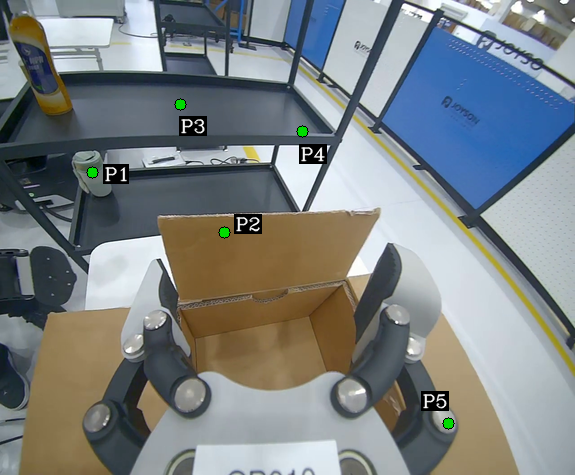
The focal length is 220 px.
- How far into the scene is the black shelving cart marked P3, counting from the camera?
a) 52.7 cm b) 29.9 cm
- a
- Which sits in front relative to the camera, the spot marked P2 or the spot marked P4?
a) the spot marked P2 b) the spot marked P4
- a
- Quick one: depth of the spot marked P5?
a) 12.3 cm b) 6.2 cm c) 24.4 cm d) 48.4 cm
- b
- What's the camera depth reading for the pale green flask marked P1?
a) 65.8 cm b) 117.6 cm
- a
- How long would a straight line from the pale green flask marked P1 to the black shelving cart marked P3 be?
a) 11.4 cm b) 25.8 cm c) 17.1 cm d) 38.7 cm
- d
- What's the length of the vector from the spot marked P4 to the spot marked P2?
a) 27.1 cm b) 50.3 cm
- b
